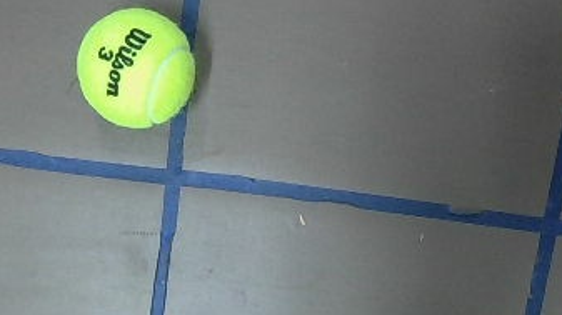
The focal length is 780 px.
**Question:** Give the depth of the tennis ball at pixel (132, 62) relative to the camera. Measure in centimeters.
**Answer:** 42.2 cm

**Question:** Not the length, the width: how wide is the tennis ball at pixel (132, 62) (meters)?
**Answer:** 0.065 m

